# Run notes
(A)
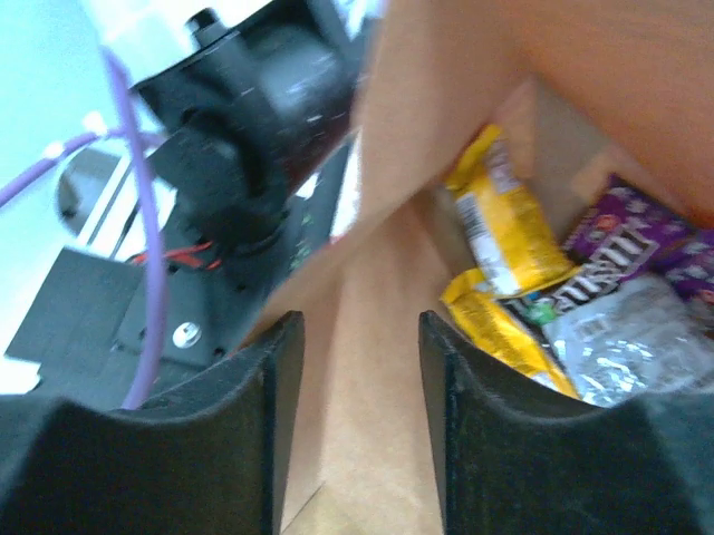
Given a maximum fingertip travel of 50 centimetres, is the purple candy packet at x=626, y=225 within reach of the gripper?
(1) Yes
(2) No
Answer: 1
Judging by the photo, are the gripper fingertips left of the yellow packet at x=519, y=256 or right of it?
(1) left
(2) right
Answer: 1
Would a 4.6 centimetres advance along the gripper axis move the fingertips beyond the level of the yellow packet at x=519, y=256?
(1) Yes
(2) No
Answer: 2
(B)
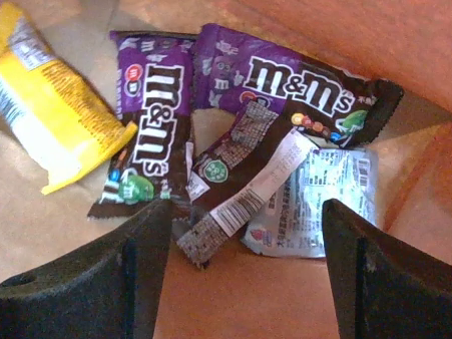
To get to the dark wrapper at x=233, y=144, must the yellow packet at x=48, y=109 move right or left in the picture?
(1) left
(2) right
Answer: 2
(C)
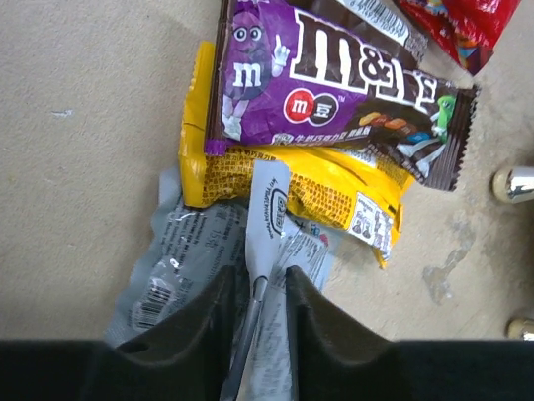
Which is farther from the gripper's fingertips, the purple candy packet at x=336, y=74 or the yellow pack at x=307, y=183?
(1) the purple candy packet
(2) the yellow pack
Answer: 1
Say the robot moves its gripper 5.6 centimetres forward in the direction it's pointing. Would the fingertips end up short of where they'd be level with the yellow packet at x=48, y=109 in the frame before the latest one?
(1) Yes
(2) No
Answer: 1
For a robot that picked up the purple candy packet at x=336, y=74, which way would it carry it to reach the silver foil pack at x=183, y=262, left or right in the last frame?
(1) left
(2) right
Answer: 1
